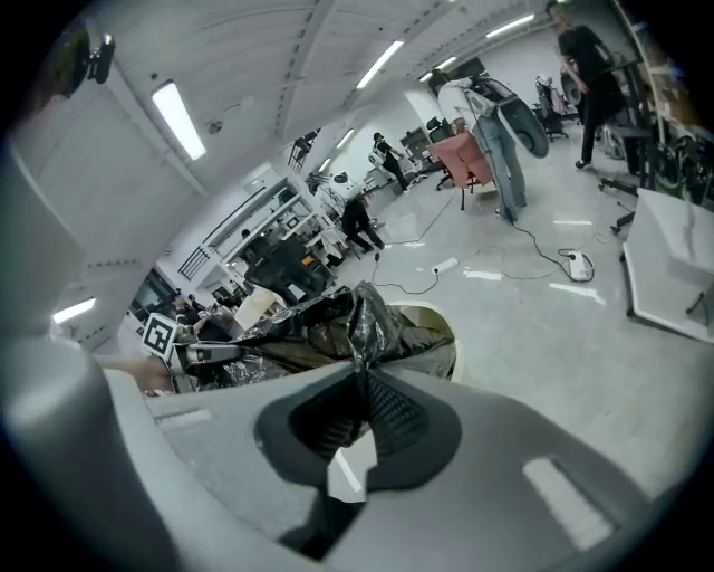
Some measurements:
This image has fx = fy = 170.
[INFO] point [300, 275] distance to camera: 155.3 cm
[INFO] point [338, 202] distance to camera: 206.1 cm
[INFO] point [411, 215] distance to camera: 279.0 cm
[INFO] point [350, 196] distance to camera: 193.7 cm
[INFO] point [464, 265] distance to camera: 124.3 cm
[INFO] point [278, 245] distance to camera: 131.8 cm
